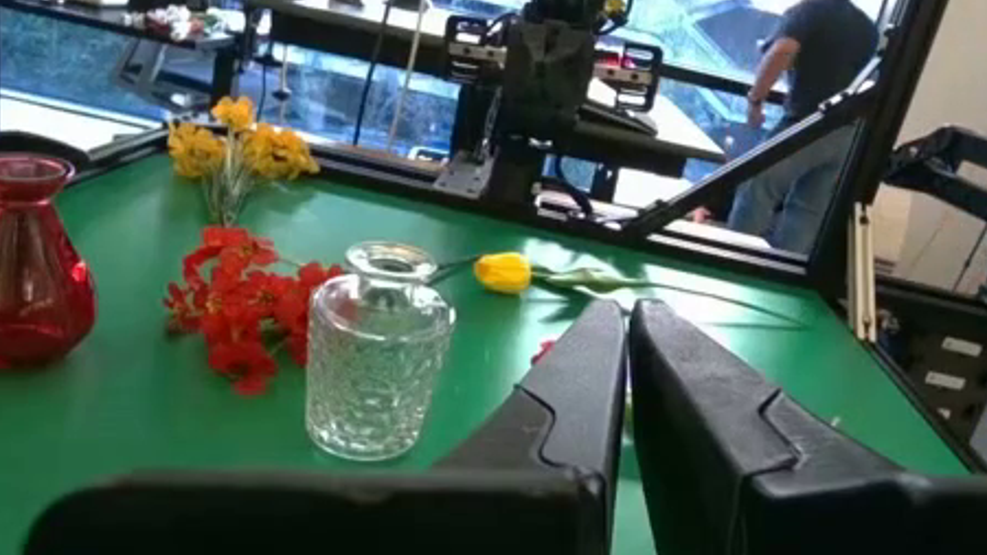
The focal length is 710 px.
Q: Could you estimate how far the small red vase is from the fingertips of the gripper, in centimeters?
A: Around 37.8 centimeters.
